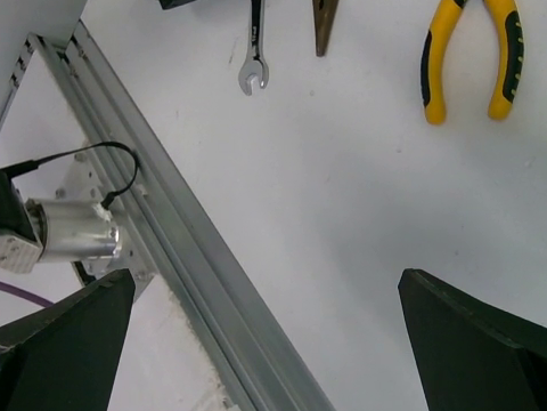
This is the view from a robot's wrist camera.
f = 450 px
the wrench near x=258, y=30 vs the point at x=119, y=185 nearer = The wrench near x=258, y=30
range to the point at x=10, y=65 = 67.8 centimetres
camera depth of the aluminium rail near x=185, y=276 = 42.9 centimetres
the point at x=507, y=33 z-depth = 24.7 centimetres
